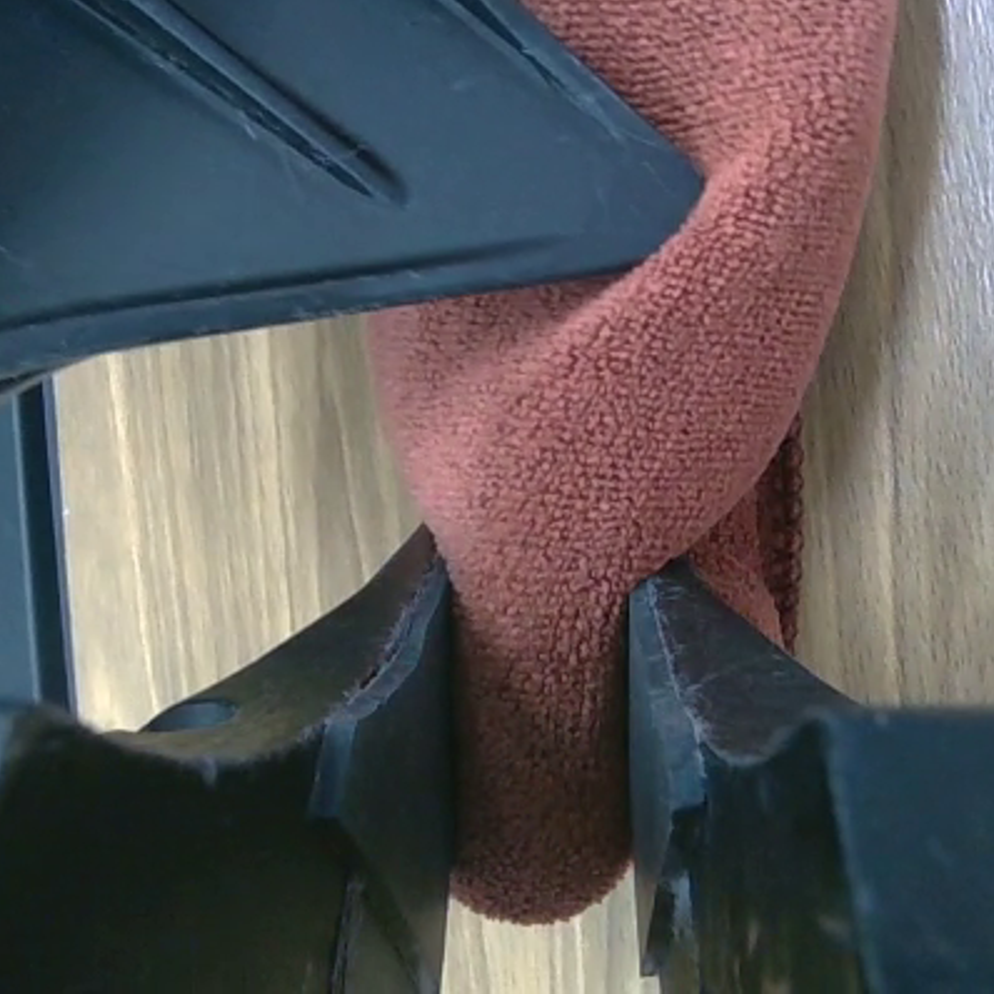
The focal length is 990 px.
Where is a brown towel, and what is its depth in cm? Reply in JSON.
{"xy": [655, 96], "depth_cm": 10.2}
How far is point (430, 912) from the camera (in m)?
0.100
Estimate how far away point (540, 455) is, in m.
0.105
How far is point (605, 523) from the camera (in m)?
0.106
